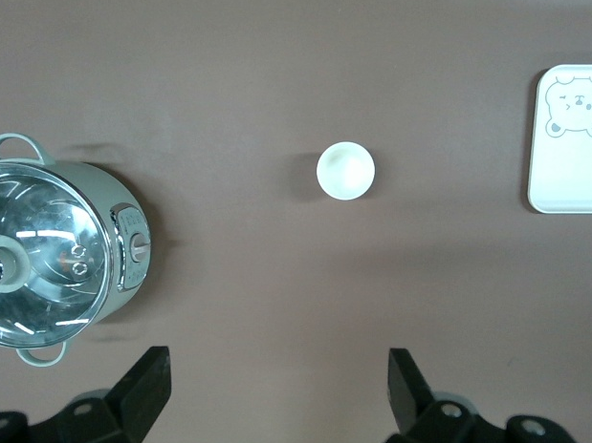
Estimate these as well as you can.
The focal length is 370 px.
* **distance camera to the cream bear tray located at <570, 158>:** 56.3 centimetres
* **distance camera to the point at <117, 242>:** 47.7 centimetres
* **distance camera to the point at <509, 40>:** 54.8 centimetres
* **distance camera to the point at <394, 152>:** 57.2 centimetres
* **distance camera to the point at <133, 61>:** 56.6 centimetres
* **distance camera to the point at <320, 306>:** 60.5 centimetres
